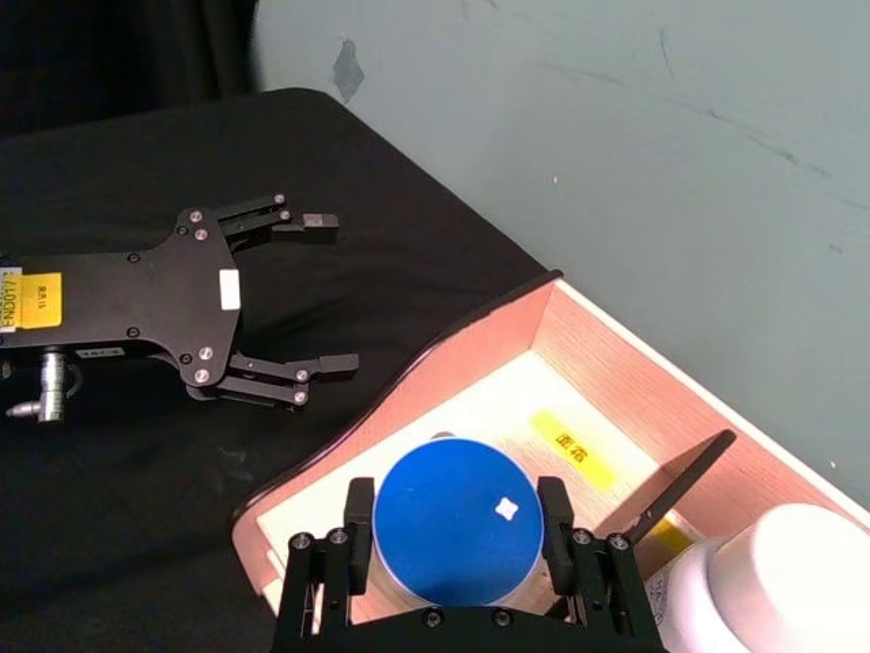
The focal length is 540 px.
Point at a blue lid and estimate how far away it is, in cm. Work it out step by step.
Pixel: (457, 520)
Opposite edges: (373, 521), (541, 521)
Size in the image = 541 - 373 = 168 px
Actual size: about 4.7 cm
Depth = focal length * actual size / size in the image = 540 * 4.7 / 168 = 15.1 cm
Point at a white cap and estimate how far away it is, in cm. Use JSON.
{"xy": [790, 578], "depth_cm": 12.5}
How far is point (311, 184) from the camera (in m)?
0.557
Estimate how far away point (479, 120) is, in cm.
50.6
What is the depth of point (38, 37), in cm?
64.7
